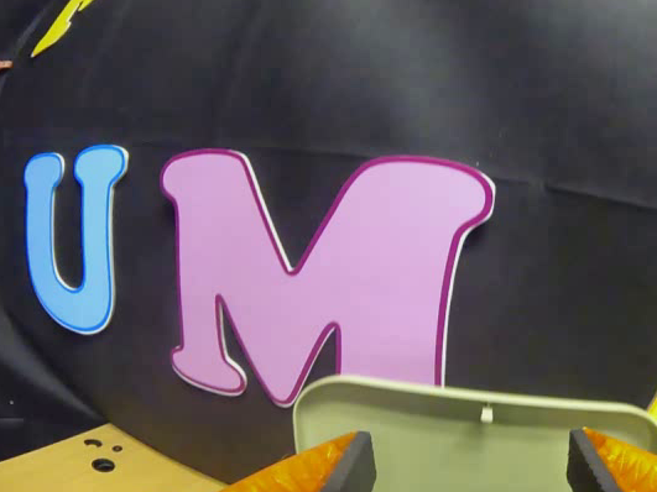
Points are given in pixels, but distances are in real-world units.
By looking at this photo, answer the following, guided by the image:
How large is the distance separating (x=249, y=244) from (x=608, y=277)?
0.327 meters

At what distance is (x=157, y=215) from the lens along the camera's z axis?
43.3 cm

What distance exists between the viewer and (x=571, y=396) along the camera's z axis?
0.927 ft

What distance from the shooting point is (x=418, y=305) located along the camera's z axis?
1.076 feet

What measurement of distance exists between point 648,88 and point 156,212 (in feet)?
1.693

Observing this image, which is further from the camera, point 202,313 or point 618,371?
point 202,313

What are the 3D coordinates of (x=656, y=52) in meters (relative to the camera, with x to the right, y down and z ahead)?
(0.260, -0.207, 0.216)

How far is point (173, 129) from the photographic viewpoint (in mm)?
412

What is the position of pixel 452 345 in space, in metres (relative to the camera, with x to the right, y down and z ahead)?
(0.104, 0.099, 0.322)

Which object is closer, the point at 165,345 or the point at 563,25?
the point at 563,25

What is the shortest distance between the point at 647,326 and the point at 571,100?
0.234m

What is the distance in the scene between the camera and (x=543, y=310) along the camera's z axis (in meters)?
0.286

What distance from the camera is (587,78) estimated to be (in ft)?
0.818

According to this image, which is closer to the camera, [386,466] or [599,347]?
[386,466]

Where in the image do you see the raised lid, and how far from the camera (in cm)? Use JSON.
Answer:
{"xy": [475, 479], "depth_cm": 16.1}

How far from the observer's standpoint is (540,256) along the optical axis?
0.283 m

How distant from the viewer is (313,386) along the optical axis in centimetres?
18.5

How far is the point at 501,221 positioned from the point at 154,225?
14.88 inches
